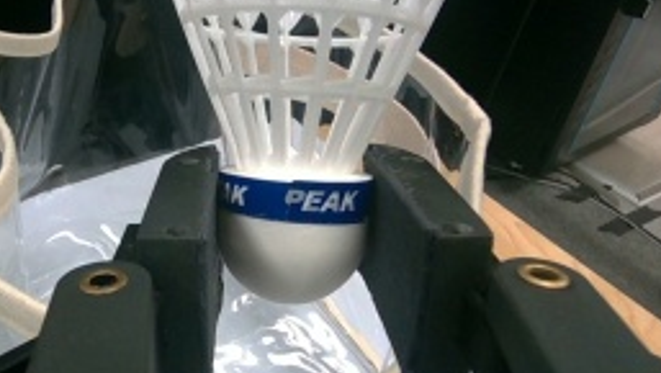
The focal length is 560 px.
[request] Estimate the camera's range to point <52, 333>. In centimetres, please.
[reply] 6.0 centimetres
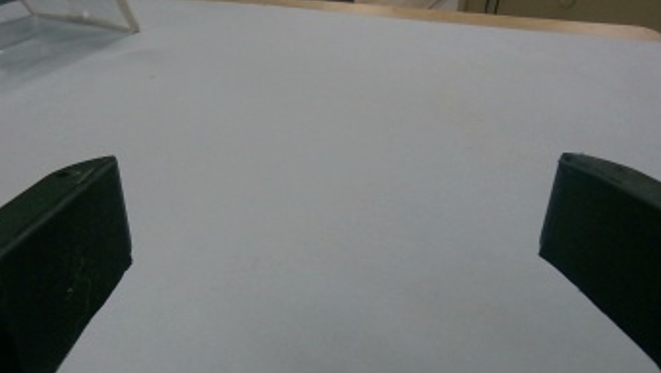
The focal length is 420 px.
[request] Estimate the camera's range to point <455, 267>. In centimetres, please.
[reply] 18.5 centimetres
